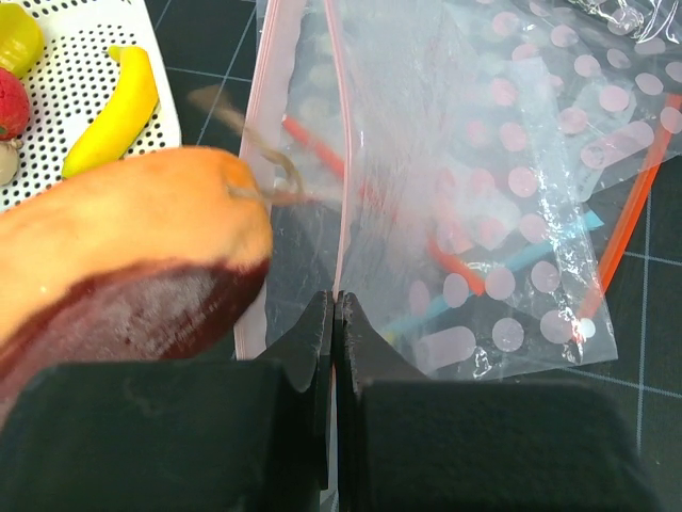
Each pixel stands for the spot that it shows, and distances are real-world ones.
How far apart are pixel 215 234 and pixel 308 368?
0.202 feet

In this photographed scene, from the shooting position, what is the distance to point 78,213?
0.366ft

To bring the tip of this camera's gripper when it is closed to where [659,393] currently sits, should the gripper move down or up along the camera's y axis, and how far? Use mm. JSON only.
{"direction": "down", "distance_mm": 87}

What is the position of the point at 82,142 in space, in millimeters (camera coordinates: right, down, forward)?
(-236, -102, 374)

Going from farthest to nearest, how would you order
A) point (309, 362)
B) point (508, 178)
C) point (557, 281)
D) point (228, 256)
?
1. point (508, 178)
2. point (557, 281)
3. point (228, 256)
4. point (309, 362)

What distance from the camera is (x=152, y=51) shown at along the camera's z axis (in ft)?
1.119

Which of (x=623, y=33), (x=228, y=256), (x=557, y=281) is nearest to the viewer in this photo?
(x=228, y=256)

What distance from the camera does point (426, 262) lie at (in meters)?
0.349

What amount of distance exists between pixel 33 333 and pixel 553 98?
1.418 feet

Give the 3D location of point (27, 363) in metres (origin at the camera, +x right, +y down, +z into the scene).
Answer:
(-0.078, 0.027, 0.102)

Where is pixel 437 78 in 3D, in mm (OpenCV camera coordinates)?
(91, -171, 400)

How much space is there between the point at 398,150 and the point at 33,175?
13.93 inches

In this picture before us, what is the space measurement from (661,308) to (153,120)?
1.601ft

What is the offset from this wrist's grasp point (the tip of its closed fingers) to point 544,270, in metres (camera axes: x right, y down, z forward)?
(0.171, -0.005, 0.197)

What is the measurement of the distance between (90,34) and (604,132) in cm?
54.0

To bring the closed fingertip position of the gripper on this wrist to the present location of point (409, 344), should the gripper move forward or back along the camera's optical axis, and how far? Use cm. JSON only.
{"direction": "forward", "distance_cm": 18.2}

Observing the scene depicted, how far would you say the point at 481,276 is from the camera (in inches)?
13.63

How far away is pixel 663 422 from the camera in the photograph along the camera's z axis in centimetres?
30.9

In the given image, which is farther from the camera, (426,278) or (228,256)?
(426,278)

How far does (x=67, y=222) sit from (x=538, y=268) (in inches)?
13.22

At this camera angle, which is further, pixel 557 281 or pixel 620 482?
pixel 557 281

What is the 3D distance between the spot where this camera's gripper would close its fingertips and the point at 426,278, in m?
0.209

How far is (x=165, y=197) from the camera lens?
0.120 m

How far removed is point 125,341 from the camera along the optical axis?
11.3cm

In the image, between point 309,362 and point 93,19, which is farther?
point 93,19

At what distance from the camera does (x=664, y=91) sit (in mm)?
383

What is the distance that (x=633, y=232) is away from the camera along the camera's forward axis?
356 mm
